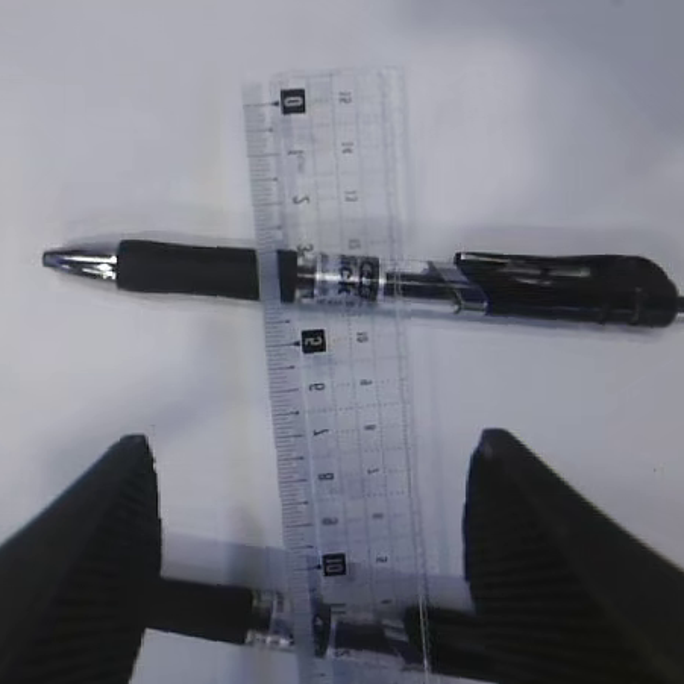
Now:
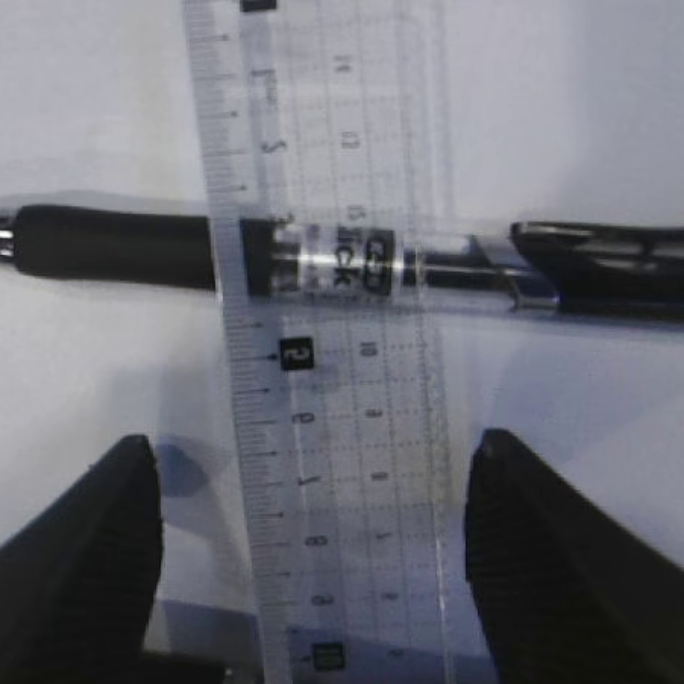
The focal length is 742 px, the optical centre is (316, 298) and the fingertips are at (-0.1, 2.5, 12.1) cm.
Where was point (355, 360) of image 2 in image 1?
[353, 345]
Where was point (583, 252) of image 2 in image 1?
[503, 272]
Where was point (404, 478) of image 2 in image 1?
[386, 428]
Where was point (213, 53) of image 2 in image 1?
[262, 140]
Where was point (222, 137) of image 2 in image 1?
[267, 193]
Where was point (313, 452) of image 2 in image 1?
[324, 411]
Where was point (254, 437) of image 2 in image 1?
[283, 401]
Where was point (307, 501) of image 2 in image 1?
[320, 447]
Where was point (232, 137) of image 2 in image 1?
[274, 193]
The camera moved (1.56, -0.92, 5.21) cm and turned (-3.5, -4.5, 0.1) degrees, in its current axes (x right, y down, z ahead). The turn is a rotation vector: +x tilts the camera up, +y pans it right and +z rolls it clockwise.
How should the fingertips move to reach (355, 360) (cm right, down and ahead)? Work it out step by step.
Match in image 1: (353, 345)
Lens distortion: small
Corrected for the turn = (353, 345) rotated by (3.5, 4.5, -0.1) degrees = (412, 300)
Shift in y = 300 - 360 = -60 px
Pixels from centre = 300 - 298 = 2 px
Depth = (focal length * move down - pixels from centre * move ahead) / shift = (742 * (-0.92) - 2 * 5.21) / (-60) = (-682.64 - 10.42) / (-60) = -693.06 / (-60) = 11.6 cm
Right of the camera = (x - centre x) * depth / focal length = (355 - 316) * 11.6 / 742 = 0.6 cm
Down from the camera = (y - centre y) * depth / focal length = (360 - 298) * 11.6 / 742 = 1.0 cm
From the fingertips = (right, down, depth) - fingertips = (0.6, 1.0, 11.6) - (-0.1, 2.5, 12.1) = (0.7, -1.5, -0.5) cm
Would closing now pinch that exact spot? maybe
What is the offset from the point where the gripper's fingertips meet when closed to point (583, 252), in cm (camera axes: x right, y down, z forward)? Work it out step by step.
Match in image 1: (503, 272)
Lens distortion: small
Corrected for the turn = (503, 272) rotated by (3.5, 4.5, -0.1) degrees = (567, 225)
Shift in y = 225 - 252 = -27 px
Pixels from centre = 225 - 298 = -73 px
Depth = (focal length * move down - pixels from centre * move ahead) / shift = (742 * (-0.92) - (-73) * 5.21) / (-27) = (-682.64 - (-380.33)) / (-27) = -302.31 / (-27) = 11.2 cm
Right of the camera = (x - centre x) * depth / focal length = (583 - 316) * 11.2 / 742 = 4.0 cm
Down from the camera = (y - centre y) * depth / focal length = (252 - 298) * 11.2 / 742 = -0.7 cm
From the fingertips = (right, down, depth) - fingertips = (4.0, -0.7, 11.2) - (-0.1, 2.5, 12.1) = (4.1, -3.2, -0.9) cm
Would closing now pinch that exact spot? no
